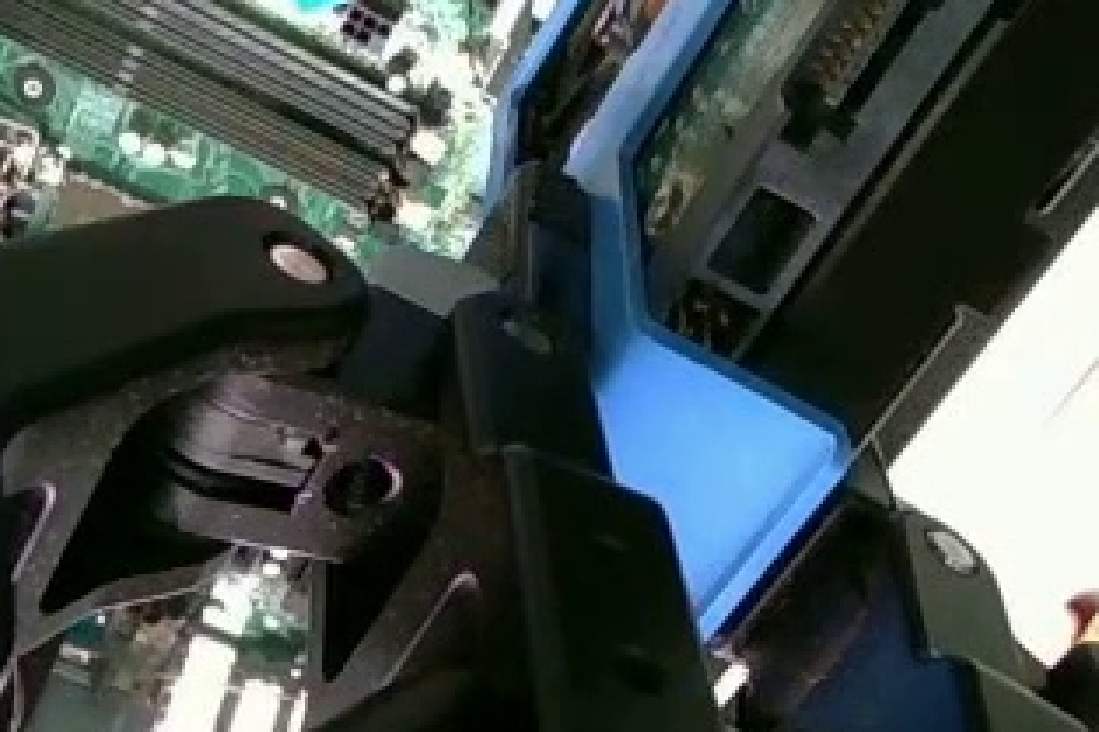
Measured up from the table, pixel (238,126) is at 0.7 inches.
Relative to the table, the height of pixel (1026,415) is 0.0 inches.
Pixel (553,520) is 12.6 inches above the table.
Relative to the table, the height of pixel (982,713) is 12.6 inches.
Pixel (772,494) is 11.3 inches above the table.
